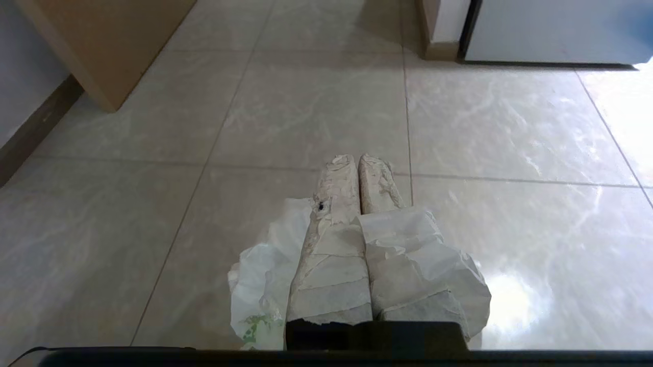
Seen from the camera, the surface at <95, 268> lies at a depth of 80.8 cm.
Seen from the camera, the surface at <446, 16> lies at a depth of 112.4 cm.
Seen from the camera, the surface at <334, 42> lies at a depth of 135.8 cm.
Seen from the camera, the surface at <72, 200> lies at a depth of 93.7 cm.
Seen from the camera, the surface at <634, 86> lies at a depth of 112.3 cm.
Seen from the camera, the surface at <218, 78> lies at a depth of 124.6 cm.
